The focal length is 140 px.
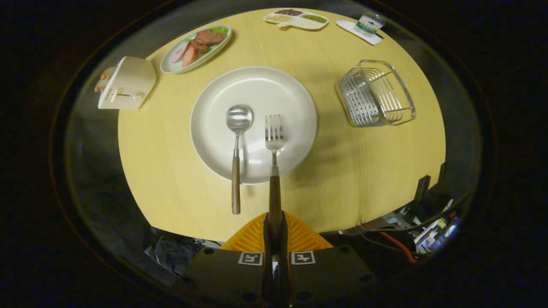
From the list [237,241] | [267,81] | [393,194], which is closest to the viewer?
[237,241]

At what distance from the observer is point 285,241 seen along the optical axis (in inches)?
3.25

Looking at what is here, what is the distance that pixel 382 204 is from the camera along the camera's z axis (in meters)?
0.247

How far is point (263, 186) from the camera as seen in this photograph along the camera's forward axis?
253 mm

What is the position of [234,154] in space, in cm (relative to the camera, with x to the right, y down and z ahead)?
(-6.7, -0.9, 21.2)

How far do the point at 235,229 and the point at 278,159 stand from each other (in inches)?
8.40

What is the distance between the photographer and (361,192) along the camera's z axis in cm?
24.2

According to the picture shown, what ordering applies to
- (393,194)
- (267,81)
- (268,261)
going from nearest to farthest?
(268,261), (267,81), (393,194)

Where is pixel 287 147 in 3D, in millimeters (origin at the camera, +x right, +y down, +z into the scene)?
(16, -23, 230)

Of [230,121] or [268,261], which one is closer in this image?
[268,261]

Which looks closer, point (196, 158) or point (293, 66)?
point (293, 66)

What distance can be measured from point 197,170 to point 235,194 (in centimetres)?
11.7

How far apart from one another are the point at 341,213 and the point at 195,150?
0.313 m

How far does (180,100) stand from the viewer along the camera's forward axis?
223mm

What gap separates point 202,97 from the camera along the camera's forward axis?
0.196 metres

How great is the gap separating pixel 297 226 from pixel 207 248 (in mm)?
74

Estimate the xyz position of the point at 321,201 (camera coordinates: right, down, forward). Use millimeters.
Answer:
(84, 91, 249)

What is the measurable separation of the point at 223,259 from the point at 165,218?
16.67 inches

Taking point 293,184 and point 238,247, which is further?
point 293,184

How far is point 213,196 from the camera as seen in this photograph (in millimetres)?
262

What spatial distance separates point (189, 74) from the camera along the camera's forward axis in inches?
8.28

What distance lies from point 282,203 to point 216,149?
16.7 centimetres

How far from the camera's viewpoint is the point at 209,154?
22.6cm
